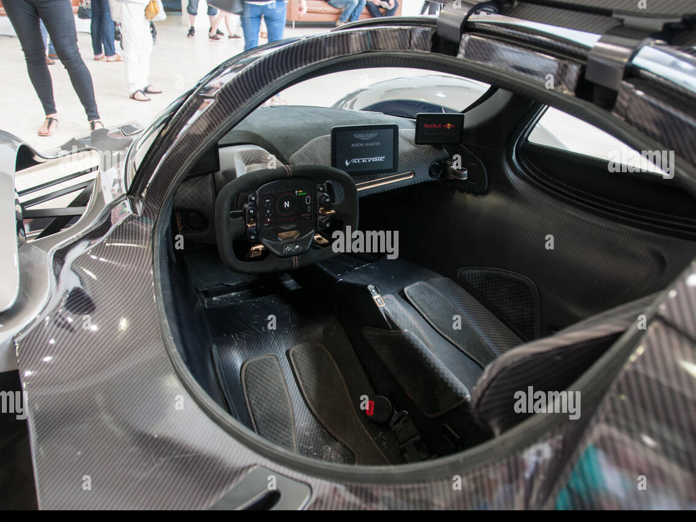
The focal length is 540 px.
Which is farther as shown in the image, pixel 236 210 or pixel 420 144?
pixel 420 144

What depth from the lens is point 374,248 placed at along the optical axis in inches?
104

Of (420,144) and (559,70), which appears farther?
(420,144)

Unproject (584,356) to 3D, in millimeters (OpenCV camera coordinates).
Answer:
(346, 140, 771)

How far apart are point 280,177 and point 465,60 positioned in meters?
0.85

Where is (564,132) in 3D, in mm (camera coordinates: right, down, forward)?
(1582, -937, 3877)

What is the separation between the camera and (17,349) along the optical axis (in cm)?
116

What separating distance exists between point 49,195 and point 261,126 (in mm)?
916

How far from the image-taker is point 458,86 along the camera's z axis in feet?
11.4

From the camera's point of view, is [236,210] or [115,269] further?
[236,210]

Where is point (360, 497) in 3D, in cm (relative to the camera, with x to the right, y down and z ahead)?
(2, 36, 82)

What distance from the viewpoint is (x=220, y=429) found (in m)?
1.00

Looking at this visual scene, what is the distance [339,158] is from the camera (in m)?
2.23

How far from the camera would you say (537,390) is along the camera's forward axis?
2.69 ft

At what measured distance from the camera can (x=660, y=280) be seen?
1.75m

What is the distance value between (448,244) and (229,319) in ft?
3.42

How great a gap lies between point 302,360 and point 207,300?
0.53m

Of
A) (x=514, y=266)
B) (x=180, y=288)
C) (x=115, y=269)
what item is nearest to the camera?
(x=115, y=269)

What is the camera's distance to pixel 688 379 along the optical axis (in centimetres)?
60

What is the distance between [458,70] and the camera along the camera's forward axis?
1.28 metres

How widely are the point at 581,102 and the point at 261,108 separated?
6.25 ft

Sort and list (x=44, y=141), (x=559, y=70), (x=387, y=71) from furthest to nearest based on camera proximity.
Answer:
(x=387, y=71) > (x=44, y=141) > (x=559, y=70)

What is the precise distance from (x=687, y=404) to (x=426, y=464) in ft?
1.27
